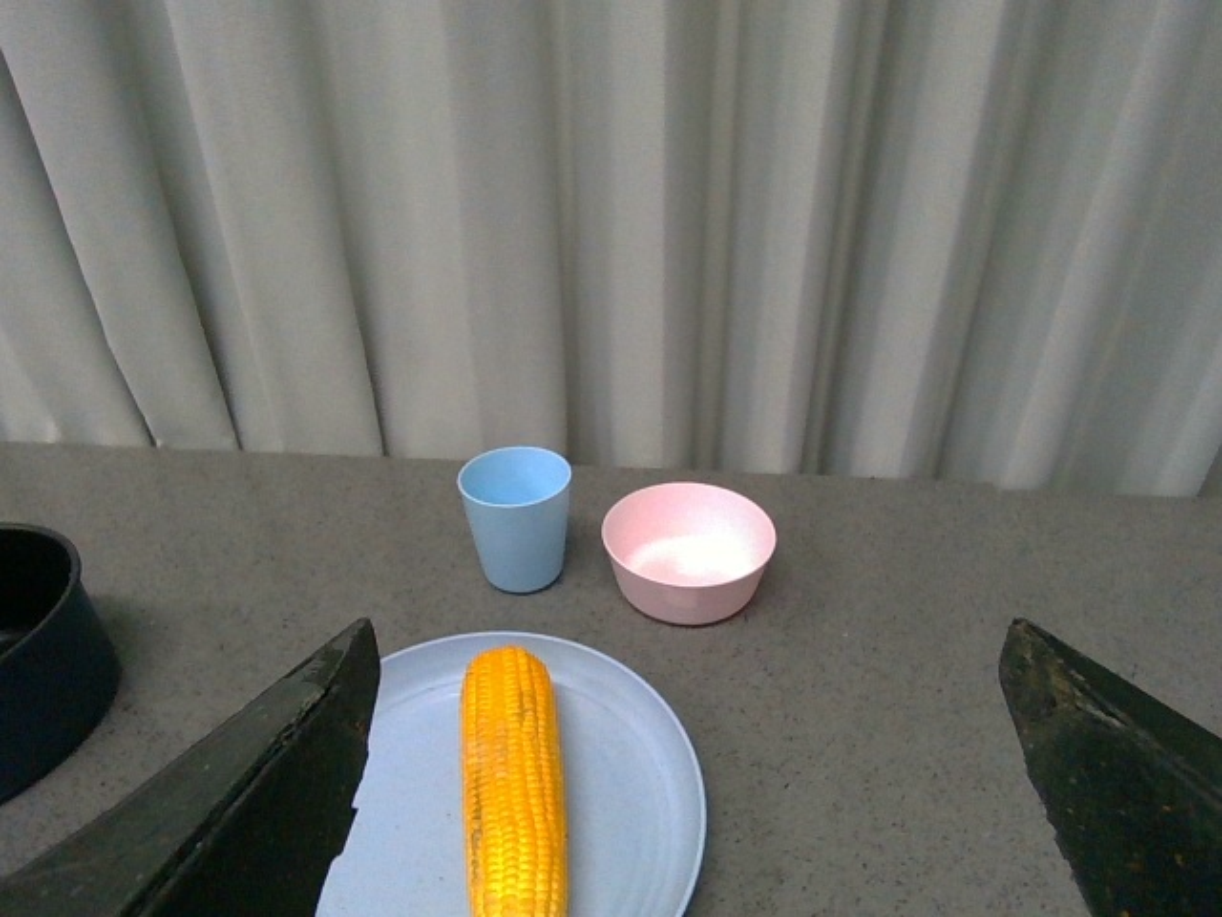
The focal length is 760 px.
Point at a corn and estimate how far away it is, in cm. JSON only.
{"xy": [516, 826], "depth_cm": 32.6}
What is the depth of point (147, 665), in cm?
48.5
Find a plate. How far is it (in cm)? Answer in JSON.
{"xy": [634, 784], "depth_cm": 39.0}
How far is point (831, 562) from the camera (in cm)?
56.4
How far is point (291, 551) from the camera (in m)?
0.586
